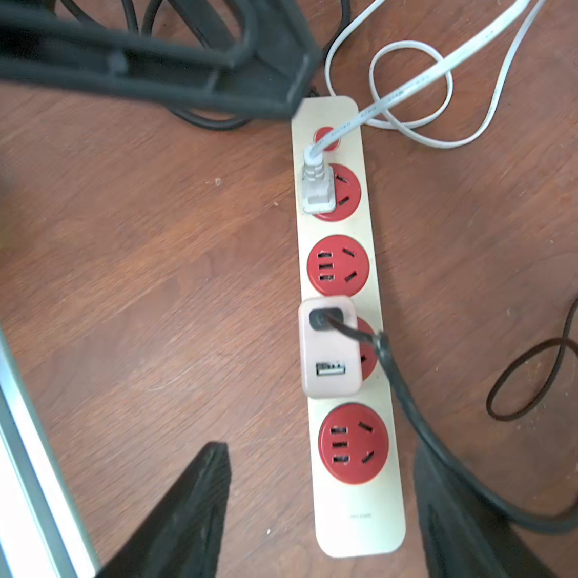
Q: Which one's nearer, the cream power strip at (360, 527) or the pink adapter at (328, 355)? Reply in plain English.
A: The pink adapter is closer.
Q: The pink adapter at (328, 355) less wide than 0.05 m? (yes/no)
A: Yes.
